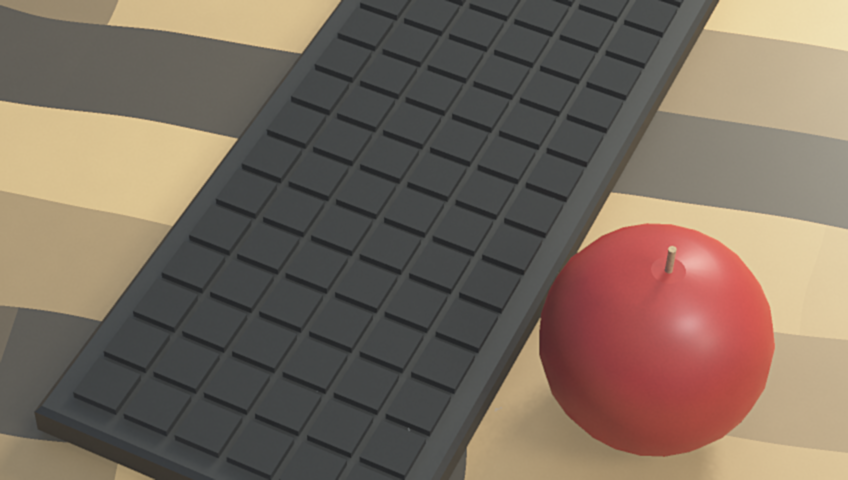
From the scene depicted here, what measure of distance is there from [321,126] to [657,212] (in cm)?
12.7

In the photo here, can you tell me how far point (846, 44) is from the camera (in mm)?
815

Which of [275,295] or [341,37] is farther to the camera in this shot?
[341,37]

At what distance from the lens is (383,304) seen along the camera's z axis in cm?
70.5

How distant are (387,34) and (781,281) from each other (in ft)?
0.586

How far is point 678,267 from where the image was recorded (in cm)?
64.5

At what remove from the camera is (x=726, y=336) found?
0.639 meters

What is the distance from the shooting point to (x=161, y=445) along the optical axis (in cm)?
66.4

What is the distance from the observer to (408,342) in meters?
0.690

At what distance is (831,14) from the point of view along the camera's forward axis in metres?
0.826

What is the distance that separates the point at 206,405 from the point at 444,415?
0.255ft

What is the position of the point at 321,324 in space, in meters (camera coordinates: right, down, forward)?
(-0.034, 0.028, 0.694)

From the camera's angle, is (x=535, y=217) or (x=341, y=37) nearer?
(x=535, y=217)

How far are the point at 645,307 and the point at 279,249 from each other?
0.143 metres

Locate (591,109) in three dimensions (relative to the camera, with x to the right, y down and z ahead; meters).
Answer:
(0.062, -0.048, 0.764)

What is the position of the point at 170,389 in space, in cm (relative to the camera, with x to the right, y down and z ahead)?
(-8.3, 4.9, 67.5)

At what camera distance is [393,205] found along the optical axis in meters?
0.730

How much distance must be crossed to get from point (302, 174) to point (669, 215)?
13.5 cm

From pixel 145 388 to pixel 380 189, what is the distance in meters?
0.117

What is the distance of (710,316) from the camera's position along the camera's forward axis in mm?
638
